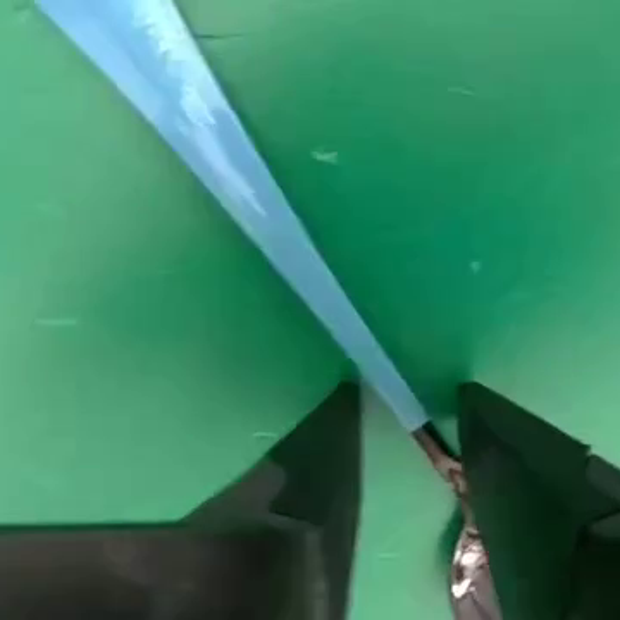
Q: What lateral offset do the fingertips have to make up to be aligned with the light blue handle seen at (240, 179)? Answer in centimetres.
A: 2.7 centimetres to the left
